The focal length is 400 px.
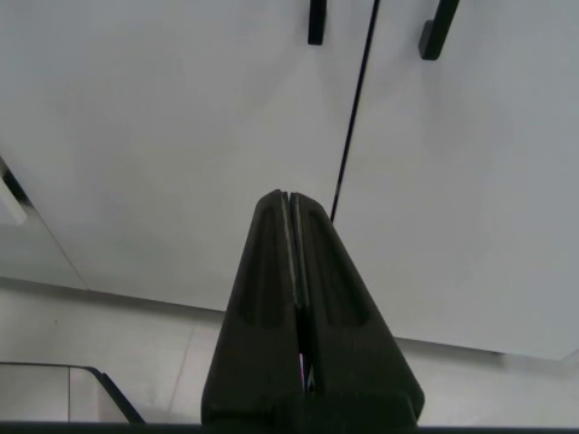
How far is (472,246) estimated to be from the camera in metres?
0.444

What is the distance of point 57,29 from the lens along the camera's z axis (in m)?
0.287

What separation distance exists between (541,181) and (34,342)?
801 millimetres

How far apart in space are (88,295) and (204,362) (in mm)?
270

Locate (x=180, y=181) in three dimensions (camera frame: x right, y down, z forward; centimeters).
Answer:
(-11.7, -3.8, 41.1)

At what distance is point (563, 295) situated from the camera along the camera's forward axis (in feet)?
1.629

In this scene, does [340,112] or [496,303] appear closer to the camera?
[340,112]

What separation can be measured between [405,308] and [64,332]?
1.969 ft

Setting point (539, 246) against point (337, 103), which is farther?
point (539, 246)

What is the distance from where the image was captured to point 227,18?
272 mm

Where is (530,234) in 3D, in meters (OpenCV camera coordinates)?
(0.244, 0.018, 0.418)

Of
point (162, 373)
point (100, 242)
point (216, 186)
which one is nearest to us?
point (216, 186)

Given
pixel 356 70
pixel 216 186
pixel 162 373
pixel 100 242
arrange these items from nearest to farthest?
pixel 356 70
pixel 216 186
pixel 100 242
pixel 162 373

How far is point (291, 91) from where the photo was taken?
0.313 metres

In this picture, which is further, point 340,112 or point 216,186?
point 216,186

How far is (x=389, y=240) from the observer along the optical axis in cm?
45.1

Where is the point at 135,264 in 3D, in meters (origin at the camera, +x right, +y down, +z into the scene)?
(-0.227, 0.070, 0.564)

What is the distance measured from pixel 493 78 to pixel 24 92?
388 millimetres

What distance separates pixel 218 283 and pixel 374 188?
295mm

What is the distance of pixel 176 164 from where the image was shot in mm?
390

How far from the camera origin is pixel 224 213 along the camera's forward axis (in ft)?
1.466

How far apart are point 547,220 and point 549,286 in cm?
13.0

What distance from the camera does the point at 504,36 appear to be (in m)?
0.268
